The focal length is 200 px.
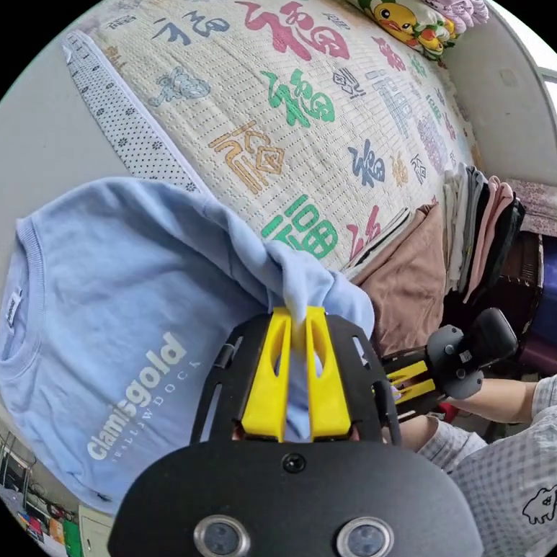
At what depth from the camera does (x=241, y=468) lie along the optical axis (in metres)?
0.039

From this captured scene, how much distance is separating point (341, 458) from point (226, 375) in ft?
0.177

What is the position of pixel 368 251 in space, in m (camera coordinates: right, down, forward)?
(0.145, -0.046, 0.308)

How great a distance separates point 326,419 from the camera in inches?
2.20

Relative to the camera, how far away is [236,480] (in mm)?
36

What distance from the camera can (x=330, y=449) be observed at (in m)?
0.042

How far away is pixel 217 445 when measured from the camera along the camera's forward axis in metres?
0.045

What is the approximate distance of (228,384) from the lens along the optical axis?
0.072 meters

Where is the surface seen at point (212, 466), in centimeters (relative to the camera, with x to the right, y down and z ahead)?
(-2.0, 5.1, 3.9)

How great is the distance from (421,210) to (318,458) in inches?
19.30

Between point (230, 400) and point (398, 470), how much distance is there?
2.40 inches

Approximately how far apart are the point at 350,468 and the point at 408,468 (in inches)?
0.70

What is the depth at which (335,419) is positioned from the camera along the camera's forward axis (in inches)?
2.19

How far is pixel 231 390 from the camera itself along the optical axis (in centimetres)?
6.9

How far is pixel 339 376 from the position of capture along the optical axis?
0.072m

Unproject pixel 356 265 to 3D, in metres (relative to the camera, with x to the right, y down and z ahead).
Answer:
(0.120, -0.022, 0.299)
